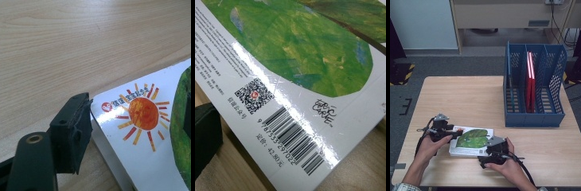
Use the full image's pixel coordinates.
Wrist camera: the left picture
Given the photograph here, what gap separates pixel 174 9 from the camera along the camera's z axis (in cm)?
22.1

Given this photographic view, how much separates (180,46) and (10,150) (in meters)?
0.194

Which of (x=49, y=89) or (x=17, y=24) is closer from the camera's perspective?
(x=49, y=89)

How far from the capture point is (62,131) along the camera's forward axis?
0.232ft

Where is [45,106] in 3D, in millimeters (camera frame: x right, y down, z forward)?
(-38, 9, 141)

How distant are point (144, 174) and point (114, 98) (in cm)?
4.9

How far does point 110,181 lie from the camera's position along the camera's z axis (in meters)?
0.120

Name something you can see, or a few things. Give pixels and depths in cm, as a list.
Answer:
- book [179,138]: 10.0 cm

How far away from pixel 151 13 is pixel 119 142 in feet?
0.605

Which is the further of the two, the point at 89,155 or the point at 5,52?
the point at 5,52

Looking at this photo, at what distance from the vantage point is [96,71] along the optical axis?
161mm

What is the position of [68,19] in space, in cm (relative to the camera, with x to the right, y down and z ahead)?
(-2.8, -8.0, 18.7)

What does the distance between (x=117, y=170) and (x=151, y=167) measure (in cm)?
4.0

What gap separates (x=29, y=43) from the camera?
0.547 ft

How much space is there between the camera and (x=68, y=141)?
0.071 m

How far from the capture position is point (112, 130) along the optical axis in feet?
0.320

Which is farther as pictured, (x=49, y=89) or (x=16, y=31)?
(x=16, y=31)

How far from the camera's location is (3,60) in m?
0.156
